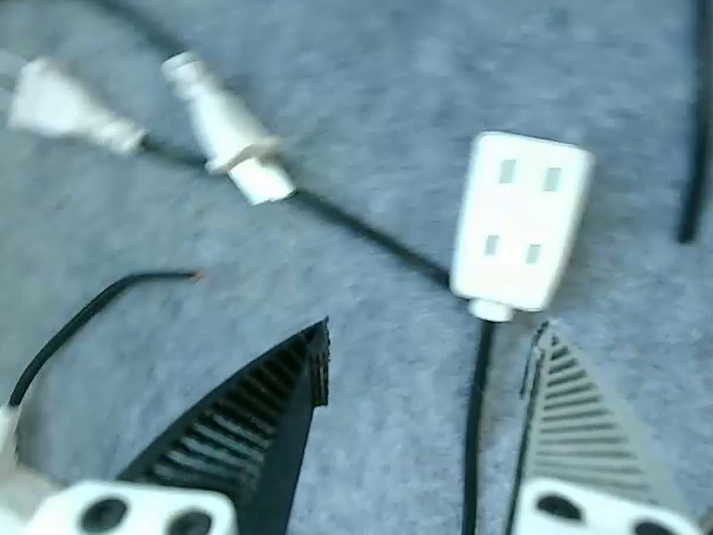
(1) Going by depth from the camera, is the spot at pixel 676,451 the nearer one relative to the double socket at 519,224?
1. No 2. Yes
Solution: 1
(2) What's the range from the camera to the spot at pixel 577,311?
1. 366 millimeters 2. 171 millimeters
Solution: 2
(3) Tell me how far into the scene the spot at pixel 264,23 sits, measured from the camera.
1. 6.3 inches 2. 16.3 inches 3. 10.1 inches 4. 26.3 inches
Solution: 1
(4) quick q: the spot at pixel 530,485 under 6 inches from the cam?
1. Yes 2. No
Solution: 1
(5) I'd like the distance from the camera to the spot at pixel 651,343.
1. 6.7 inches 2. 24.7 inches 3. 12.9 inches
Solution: 1
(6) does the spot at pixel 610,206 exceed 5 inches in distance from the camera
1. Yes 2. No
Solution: 1
